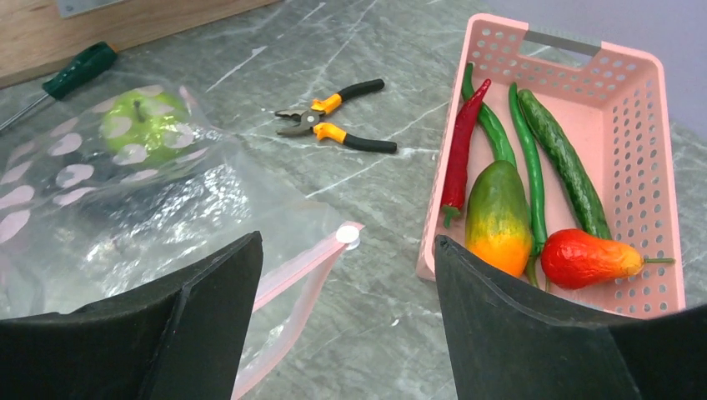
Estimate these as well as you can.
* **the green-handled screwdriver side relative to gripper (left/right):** left
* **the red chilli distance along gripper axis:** 21.7 cm
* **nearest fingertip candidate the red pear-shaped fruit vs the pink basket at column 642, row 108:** the red pear-shaped fruit
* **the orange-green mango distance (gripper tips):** 21.7 cm
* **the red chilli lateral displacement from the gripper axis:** 11.7 cm to the right
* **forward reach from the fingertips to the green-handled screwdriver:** 29.4 cm
